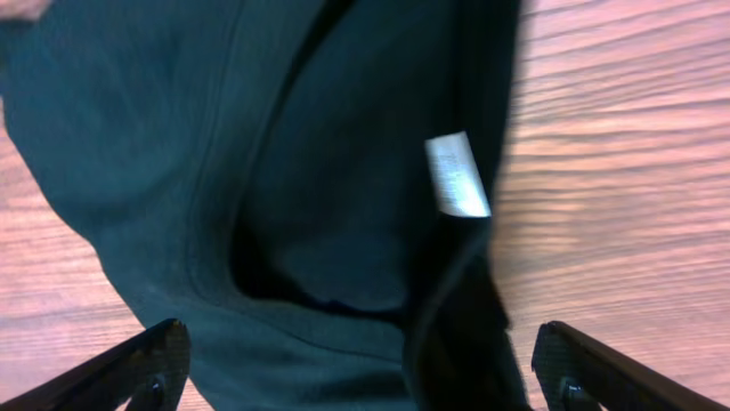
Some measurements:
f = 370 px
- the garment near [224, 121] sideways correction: 2.6 in to the left
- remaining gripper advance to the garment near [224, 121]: 4.0 in
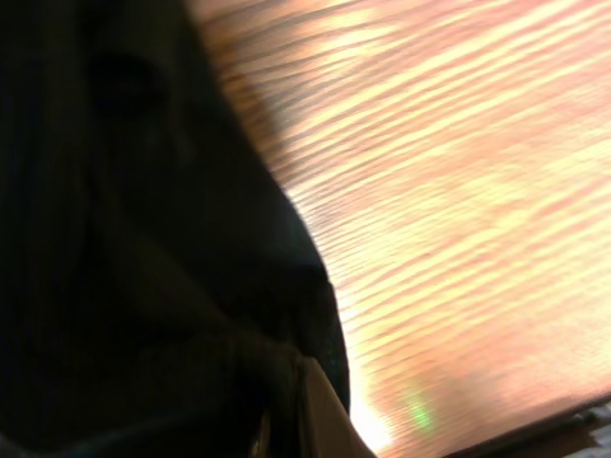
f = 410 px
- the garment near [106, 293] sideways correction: 2.6 in to the left
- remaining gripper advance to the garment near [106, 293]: 2.2 in
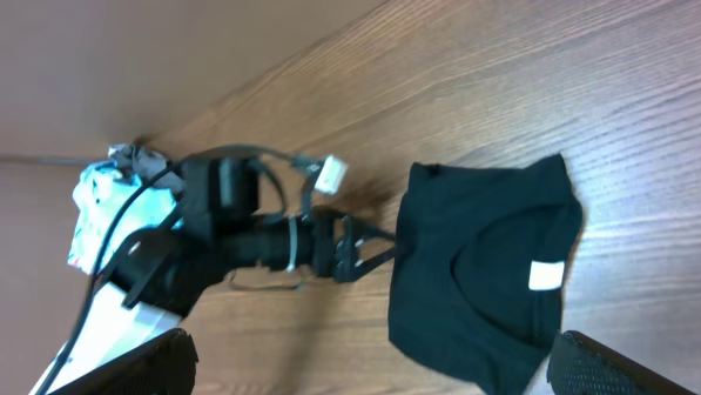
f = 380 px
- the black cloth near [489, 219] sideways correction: 5.4 in to the right
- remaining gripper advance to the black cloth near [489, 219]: 13.3 in
